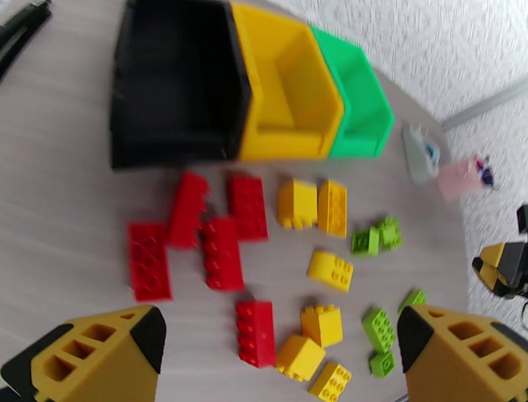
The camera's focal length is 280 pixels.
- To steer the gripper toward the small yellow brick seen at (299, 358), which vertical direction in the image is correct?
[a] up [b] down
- [b]
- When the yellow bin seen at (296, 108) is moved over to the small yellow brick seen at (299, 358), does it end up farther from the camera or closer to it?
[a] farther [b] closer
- [b]
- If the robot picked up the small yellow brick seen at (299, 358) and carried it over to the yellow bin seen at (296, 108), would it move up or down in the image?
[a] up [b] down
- [a]
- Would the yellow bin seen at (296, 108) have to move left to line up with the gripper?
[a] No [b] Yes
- [b]
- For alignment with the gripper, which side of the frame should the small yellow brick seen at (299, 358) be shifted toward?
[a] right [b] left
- [b]
